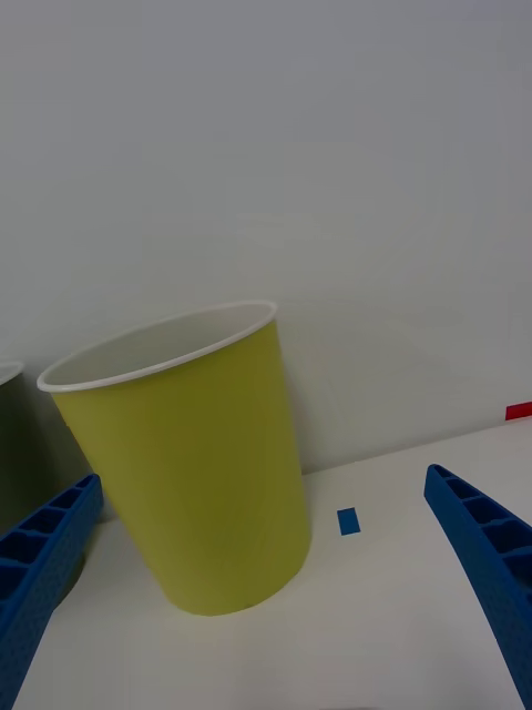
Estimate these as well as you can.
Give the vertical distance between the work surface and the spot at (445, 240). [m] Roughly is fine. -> 0.23 m
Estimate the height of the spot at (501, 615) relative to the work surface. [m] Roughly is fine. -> 0.20 m
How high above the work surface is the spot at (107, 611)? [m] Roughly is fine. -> 0.00 m
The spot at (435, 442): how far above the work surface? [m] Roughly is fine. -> 0.00 m
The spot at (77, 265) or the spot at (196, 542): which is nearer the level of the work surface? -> the spot at (196, 542)
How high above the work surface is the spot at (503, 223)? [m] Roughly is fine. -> 0.23 m
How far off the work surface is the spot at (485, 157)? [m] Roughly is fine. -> 0.30 m
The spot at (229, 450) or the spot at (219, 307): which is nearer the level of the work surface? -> the spot at (229, 450)
